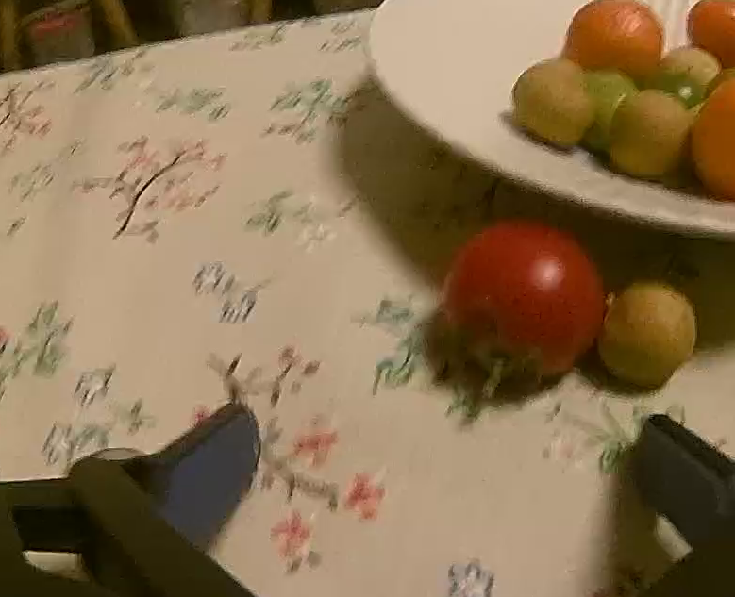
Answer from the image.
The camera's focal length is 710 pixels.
- Point (326, 430) is how far from the camera in metres?
- 0.162 meters
- The white plate at (468, 58) is how far from the camera in metres?
- 0.245 meters
- The red tomato at (525, 298) is how far from the camera in metres?
- 0.152 meters
- The small tan fruit at (647, 333) is how far from the camera in metres?
- 0.154 meters
- Point (564, 277) is how far from the camera in metres?
- 0.154 meters
- Point (0, 336) is how far from the camera in metres?
- 0.186 meters
- I'd like to know which is nearer the camera: point (345, 74) or point (151, 201).
- Point (151, 201)
- Find which of point (671, 30) and point (576, 558) lies farther from the camera.
- Point (671, 30)
